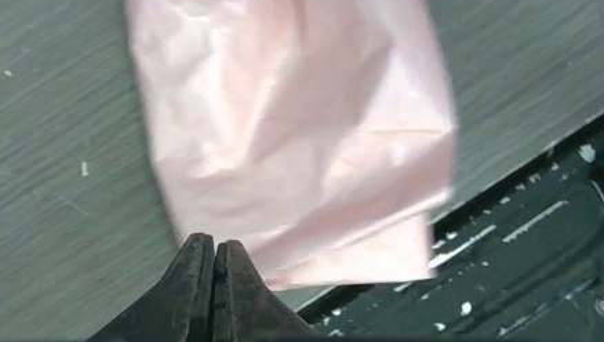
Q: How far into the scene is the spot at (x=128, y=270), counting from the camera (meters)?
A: 0.279 meters
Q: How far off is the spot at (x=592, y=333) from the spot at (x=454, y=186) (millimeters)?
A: 104 millimeters
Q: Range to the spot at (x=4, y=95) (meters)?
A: 0.266 meters
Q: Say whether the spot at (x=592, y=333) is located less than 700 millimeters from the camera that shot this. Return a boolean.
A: True
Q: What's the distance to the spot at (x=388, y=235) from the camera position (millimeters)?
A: 267 millimeters
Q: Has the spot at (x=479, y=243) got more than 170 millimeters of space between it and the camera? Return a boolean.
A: True
